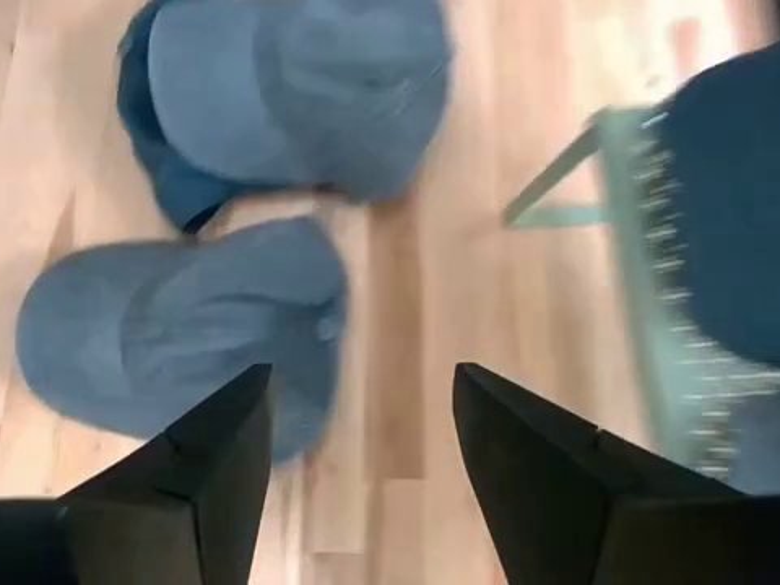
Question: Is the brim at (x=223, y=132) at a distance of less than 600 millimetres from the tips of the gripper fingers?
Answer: Yep.

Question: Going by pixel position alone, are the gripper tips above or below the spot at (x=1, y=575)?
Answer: Above.

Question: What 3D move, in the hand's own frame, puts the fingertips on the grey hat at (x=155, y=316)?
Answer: Left: 121 millimetres, down: 79 millimetres, forward: 222 millimetres.

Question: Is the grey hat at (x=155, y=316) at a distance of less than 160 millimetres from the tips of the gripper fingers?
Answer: Nope.

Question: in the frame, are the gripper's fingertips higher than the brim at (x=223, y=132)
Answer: Nope.

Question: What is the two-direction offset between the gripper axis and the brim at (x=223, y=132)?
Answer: Left: 84 millimetres, up: 31 millimetres.

